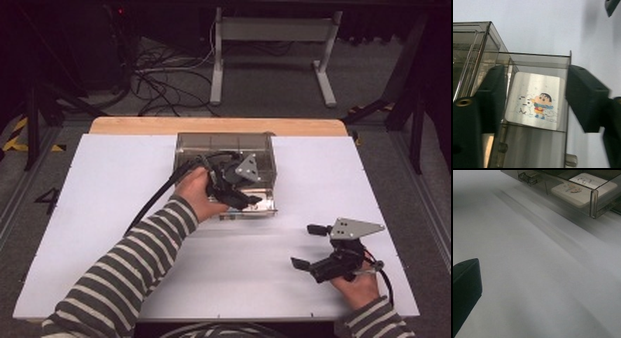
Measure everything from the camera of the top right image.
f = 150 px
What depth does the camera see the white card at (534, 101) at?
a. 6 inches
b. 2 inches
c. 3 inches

a. 6 inches

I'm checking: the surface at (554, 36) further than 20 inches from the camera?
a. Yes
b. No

b. No

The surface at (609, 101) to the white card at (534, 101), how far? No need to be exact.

4 inches

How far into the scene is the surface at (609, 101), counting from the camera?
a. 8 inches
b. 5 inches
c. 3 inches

c. 3 inches

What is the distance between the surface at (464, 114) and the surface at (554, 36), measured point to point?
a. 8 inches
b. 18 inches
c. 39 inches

a. 8 inches

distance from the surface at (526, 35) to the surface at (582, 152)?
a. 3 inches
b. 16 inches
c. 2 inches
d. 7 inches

d. 7 inches

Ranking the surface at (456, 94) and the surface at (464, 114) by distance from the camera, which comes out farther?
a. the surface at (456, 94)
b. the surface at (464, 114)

a. the surface at (456, 94)

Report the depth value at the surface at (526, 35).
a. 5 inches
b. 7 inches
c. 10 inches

c. 10 inches

